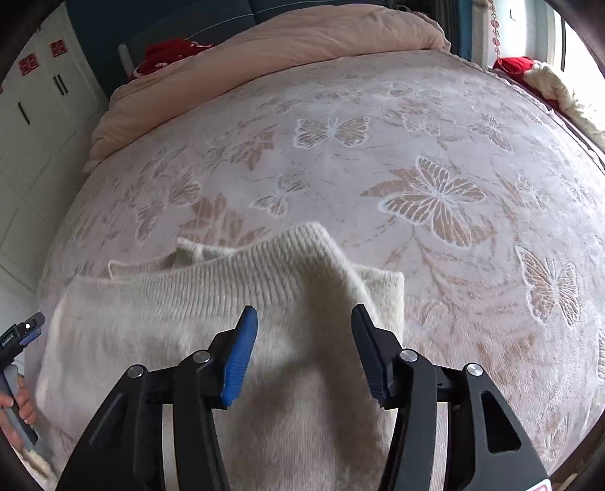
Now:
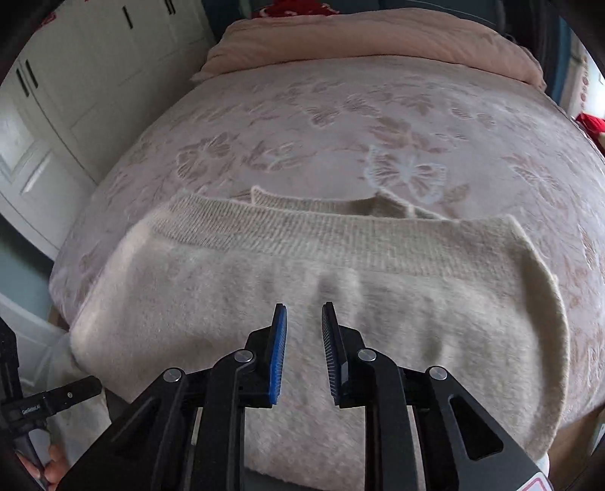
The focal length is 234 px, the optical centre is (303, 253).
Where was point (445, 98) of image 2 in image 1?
[297, 119]
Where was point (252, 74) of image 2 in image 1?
[124, 155]
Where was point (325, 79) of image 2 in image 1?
[172, 148]
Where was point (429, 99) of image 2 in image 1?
[272, 132]
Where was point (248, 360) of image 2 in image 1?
on the gripper
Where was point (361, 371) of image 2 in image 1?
on the gripper
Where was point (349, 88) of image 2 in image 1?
[184, 160]
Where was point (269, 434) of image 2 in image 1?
out of view
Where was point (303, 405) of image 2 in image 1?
out of view
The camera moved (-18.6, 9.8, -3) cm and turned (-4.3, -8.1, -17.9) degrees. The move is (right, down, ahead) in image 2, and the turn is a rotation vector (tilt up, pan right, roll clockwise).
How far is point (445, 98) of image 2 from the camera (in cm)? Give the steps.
Same point in image 1: (297, 119)
Lens distortion: too large to triangulate
Depth: about 32.8 cm
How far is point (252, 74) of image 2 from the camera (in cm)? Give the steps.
Same point in image 1: (124, 155)
Lens distortion: too large to triangulate
Depth: about 58.7 cm
